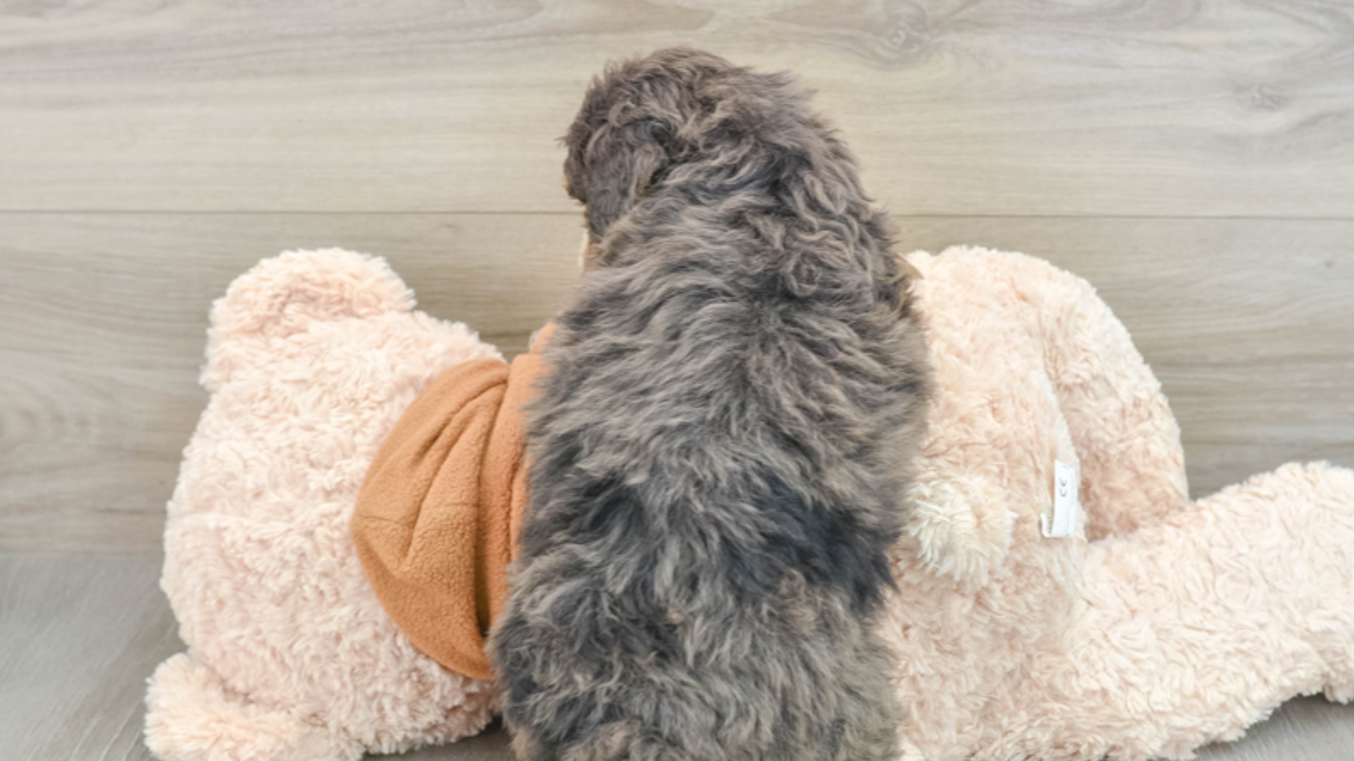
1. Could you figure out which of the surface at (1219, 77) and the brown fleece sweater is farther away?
The surface at (1219, 77)
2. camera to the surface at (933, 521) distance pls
68.8 centimetres
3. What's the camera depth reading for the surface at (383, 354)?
79.0 centimetres
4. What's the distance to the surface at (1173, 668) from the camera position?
76.9 centimetres
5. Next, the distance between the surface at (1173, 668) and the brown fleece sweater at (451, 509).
37.3 centimetres
